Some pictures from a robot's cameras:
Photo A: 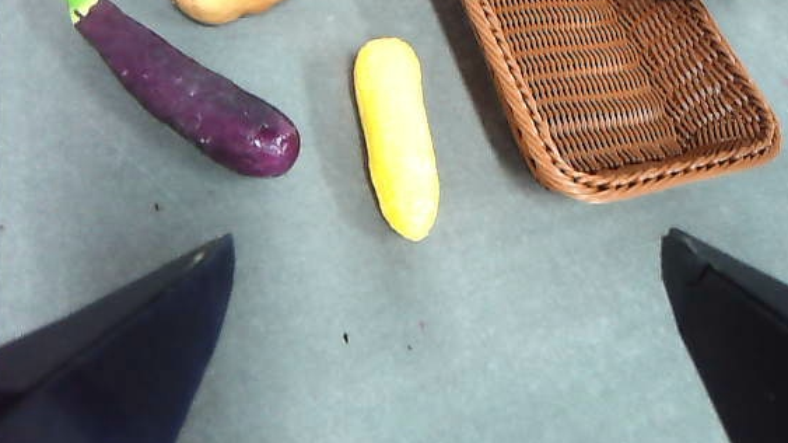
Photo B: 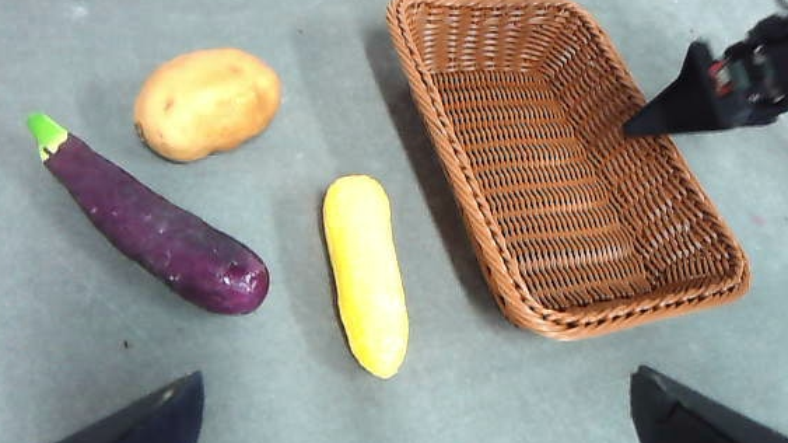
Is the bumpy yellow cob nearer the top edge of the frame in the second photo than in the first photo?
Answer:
no
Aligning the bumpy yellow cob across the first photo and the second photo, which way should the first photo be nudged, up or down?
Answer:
down
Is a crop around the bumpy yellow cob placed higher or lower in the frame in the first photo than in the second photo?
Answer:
higher
